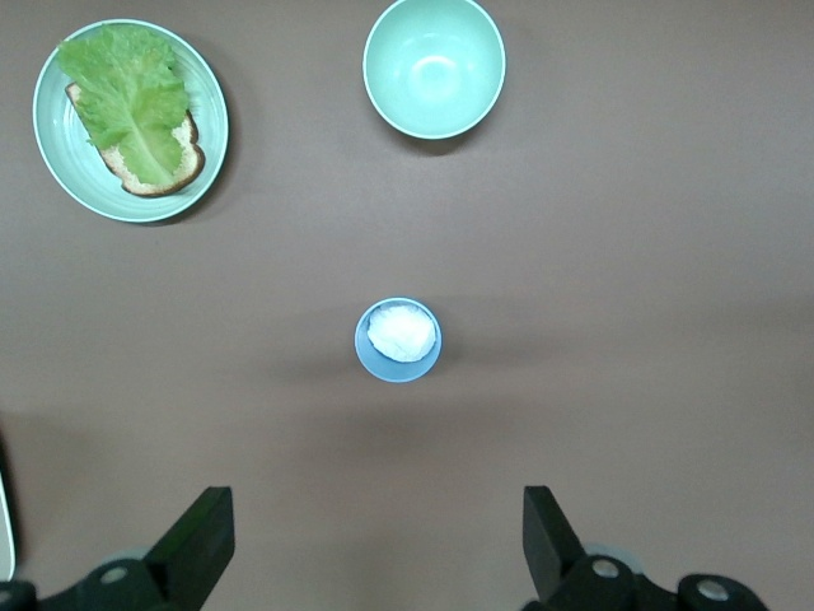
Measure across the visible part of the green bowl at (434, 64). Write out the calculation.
Real size ≈ 13.5 cm
Edge pixels: (363, 69), (504, 69)
Size in the image = 504 − 363 = 141 px
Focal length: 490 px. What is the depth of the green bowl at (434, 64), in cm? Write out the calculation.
Depth = focal length × real size ÷ size in the image = 490 × 13.5 ÷ 141 = 46.9 cm
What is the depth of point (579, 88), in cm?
51.2
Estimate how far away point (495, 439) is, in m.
0.568
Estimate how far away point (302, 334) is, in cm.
55.3
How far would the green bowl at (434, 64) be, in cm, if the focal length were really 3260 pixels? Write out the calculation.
Depth = focal length × real size ÷ size in the image = 3260 × 13.5 ÷ 141 = 312.1 cm
